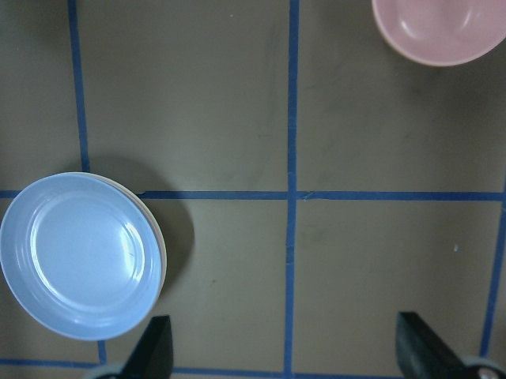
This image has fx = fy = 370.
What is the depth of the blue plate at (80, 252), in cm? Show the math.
Real size ≈ 20.3 cm
Opposite edges: (21, 191), (138, 322)
Size in the image = √((138 - 21)² + (322 - 191)²) = 176 px
Distance = focal length × real size / size in the image = 370 × 20.3 / 176 = 42.7 cm
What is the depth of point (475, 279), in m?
0.430
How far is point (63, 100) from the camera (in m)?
0.429
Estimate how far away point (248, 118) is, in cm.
41.6
